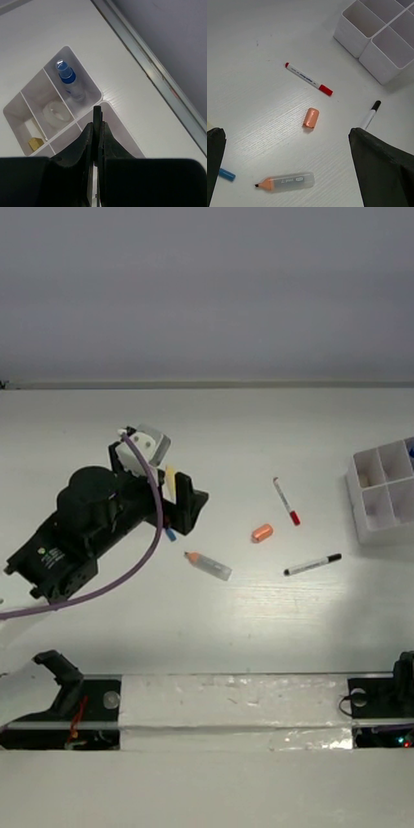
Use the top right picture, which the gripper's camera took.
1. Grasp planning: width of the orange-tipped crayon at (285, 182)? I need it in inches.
I'd put it at 1.2 inches.
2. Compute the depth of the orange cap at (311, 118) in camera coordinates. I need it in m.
I'd say 0.449 metres.
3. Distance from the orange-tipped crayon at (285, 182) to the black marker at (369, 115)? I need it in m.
They're about 0.227 metres apart.
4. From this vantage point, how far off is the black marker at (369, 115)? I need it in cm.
48.3 centimetres.
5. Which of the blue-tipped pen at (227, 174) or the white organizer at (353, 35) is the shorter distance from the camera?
The blue-tipped pen is in front.
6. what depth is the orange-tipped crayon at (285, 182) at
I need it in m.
0.388 metres from the camera.
